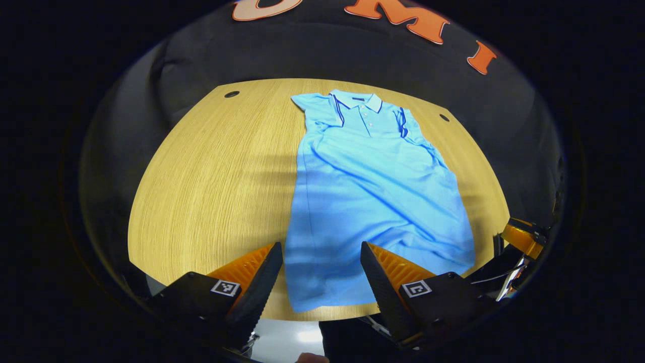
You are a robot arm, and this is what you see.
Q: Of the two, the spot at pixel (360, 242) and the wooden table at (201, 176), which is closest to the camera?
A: the spot at pixel (360, 242)
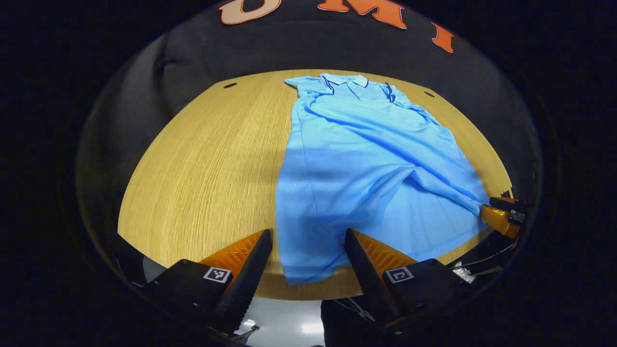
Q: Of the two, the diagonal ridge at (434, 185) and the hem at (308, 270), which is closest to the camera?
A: the hem
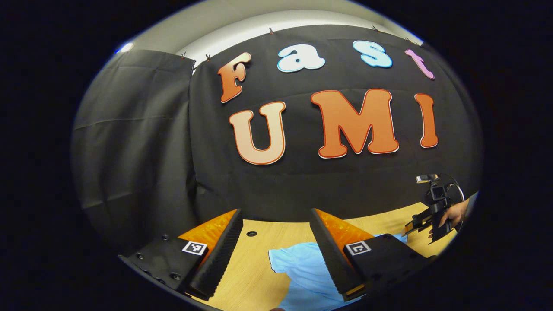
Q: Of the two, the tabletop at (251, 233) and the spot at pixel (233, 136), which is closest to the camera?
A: the tabletop at (251, 233)
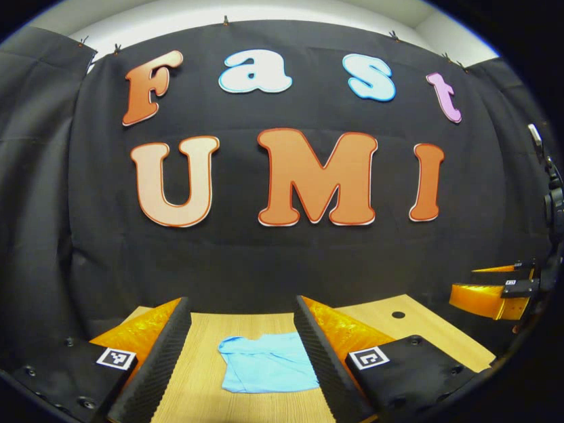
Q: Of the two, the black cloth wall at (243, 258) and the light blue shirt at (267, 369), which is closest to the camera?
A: the light blue shirt
